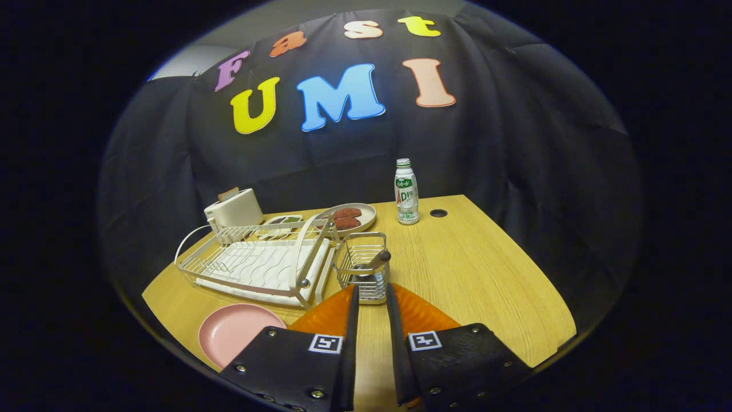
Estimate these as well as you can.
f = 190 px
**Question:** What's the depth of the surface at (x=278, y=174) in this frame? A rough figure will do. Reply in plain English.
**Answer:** Seen from the camera, the surface at (x=278, y=174) lies at a depth of 74 centimeters.

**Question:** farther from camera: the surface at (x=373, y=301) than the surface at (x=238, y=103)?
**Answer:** No.

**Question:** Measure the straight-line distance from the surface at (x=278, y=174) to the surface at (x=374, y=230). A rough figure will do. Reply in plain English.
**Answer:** The Euclidean distance from the surface at (x=278, y=174) to the surface at (x=374, y=230) measures 54 centimeters.

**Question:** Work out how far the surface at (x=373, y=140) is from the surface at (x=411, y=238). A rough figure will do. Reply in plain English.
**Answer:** The distance from the surface at (x=373, y=140) to the surface at (x=411, y=238) is 45 centimeters.

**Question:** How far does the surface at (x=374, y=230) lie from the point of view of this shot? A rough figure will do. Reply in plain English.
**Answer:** The depth of the surface at (x=374, y=230) is 52 centimeters.

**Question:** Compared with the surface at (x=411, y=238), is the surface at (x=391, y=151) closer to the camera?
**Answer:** No.

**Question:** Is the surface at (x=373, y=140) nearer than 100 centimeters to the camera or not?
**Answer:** Yes.

